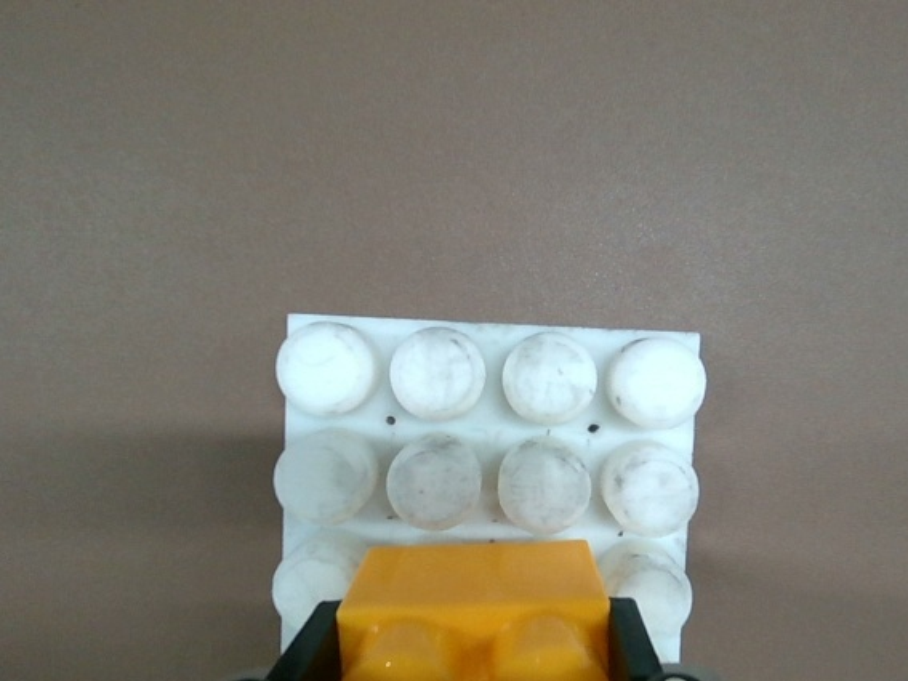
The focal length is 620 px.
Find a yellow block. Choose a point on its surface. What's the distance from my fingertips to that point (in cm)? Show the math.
Where the fingertips would meet: pixel (478, 626), depth ~ 16.4 cm
Yellow block: pixel (460, 636), depth ~ 13.5 cm
Forward = object depth - fingertip depth = 13.5 - 16.4 = -2.9 cm
Right of the fingertips ~ -0.2 cm
Down from the fingertips ~ -0.9 cm
Distance = sqrt(forward**2 + right**2 + down**2) = sqrt((-2.9)**2 + (-0.2)**2 + (-0.9)**2) = 3.0 cm
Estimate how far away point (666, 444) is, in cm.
18.4
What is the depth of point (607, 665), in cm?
13.7
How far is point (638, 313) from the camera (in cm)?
19.3
